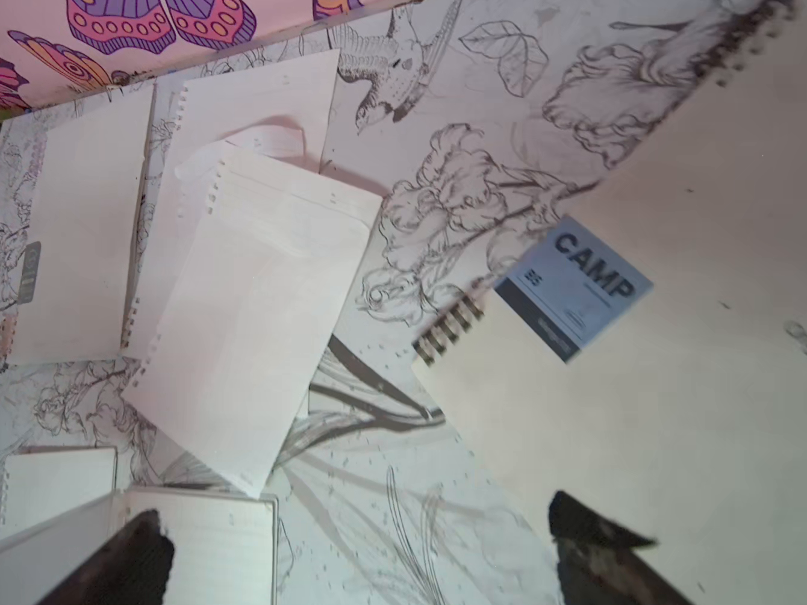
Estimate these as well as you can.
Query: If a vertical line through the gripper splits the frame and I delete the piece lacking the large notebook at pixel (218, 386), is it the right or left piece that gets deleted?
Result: Right
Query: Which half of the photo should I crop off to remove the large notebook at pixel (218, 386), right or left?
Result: Left
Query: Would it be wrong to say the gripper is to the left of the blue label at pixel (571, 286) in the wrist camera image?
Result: No
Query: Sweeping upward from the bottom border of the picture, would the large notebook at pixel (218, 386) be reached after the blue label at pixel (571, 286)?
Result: No
